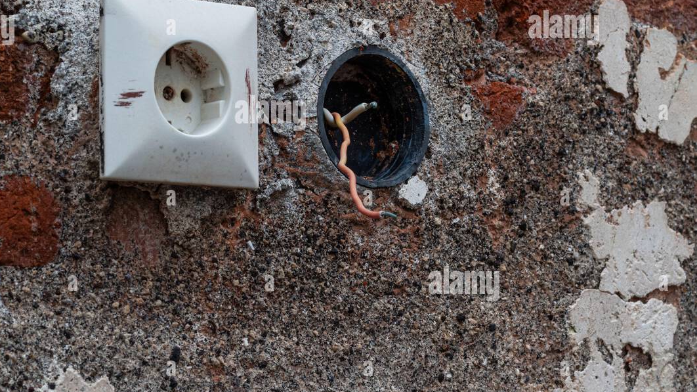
What's the range from the camera to the electrical wire at pixel [350, 171], in centimetres? Digits only.

67.3

Estimate the camera's range to the spot at pixel [491, 320]. (Unit: centimetres) Digits only.

69.5

In this picture, how far from the camera is the white electrical outlet, in centimetres? Digits only.

64.2

Estimate depth: the spot at pixel [461, 256]. (Unit: centimetres) Digits only.

69.6

In this picture, how far from the camera is the round hole in wall at pixel [379, 126], in centimetres? Digits only.

71.1

Check whether the distance from the camera to the spot at pixel [244, 286] is below 41 cm. (yes/no)

No.

